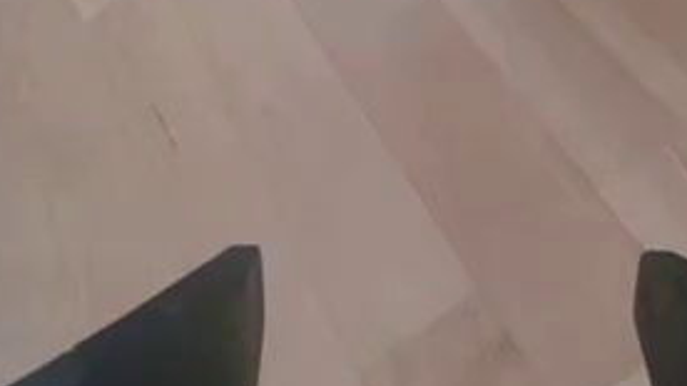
**Question:** distance from camera to the point at (170, 180)?
[A] 713 millimetres
[B] 330 millimetres
**Answer:** B

**Question:** How far are the point at (451, 13) and the point at (170, 180) from each other?
[A] 69 millimetres
[B] 130 millimetres
**Answer:** B

**Question:** As seen in the photo, which lies farther from the camera: the point at (155, 235) or the point at (596, 78)?
[A] the point at (596, 78)
[B] the point at (155, 235)
**Answer:** B

**Question:** Depth to the point at (31, 285), please.
[A] 1836 millimetres
[B] 1046 millimetres
[C] 339 millimetres
[D] 595 millimetres
**Answer:** C

**Question:** Compare the depth of the point at (73, 183) and the point at (451, 13). Which is farther?
[A] the point at (73, 183)
[B] the point at (451, 13)
**Answer:** A

